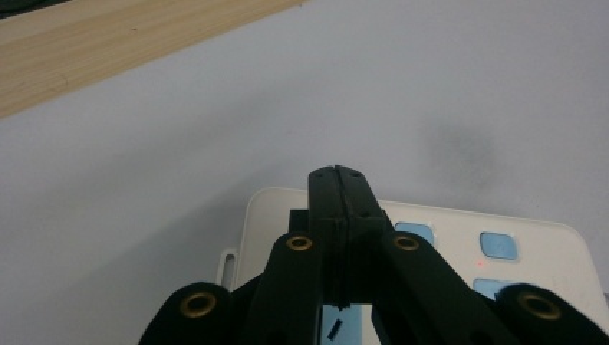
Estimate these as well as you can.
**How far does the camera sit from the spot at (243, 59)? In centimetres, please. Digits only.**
20.2

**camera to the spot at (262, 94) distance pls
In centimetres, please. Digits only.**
19.3

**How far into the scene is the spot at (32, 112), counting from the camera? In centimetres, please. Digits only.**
16.4

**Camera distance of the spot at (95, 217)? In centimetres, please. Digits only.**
14.8

